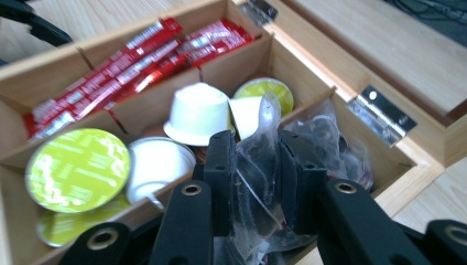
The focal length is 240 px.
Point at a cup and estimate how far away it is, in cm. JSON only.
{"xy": [162, 157], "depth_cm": 15.7}
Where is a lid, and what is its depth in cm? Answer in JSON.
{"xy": [78, 165], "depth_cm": 14.1}
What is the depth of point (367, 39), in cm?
30.7
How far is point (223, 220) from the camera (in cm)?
7.7
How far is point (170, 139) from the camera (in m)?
0.17
